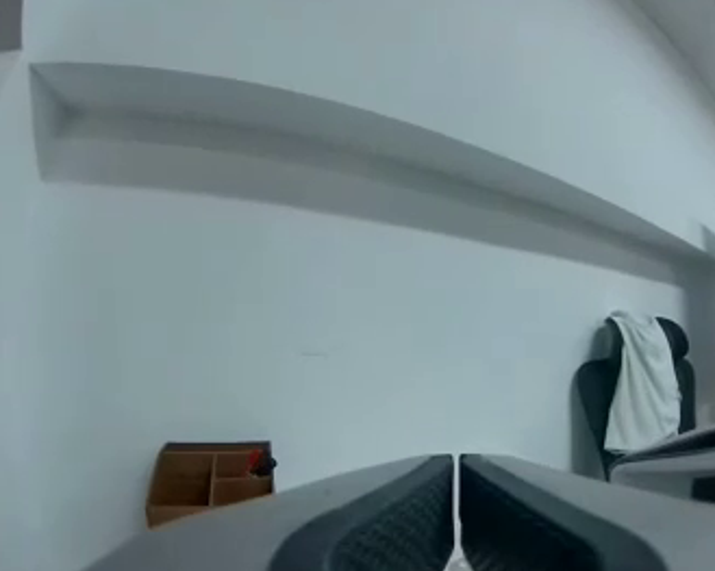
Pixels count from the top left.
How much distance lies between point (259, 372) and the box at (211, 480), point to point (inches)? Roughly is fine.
Roughly 8 inches.
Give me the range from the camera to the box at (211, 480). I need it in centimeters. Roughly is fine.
Roughly 48 centimeters.
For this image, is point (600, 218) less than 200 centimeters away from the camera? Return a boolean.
True
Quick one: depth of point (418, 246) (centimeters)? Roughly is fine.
Roughly 76 centimeters.
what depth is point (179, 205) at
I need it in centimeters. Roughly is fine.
Roughly 63 centimeters.
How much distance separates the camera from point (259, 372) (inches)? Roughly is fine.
Roughly 25 inches.
